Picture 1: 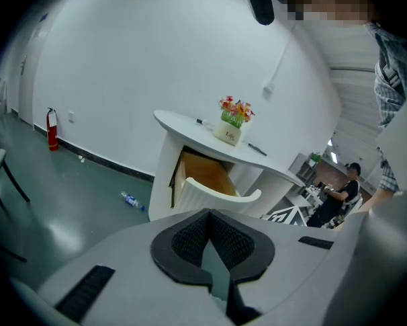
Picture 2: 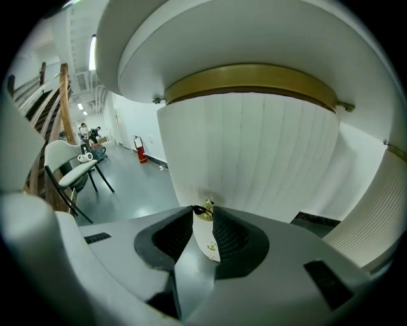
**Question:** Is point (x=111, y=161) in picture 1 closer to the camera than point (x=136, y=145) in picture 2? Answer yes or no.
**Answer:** Yes.

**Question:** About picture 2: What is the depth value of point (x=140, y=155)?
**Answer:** 143.7 centimeters.

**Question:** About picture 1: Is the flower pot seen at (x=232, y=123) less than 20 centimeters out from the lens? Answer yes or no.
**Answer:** No.

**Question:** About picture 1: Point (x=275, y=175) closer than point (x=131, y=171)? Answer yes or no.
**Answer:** Yes.

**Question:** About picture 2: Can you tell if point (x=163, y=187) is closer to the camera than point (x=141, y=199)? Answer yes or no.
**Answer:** No.

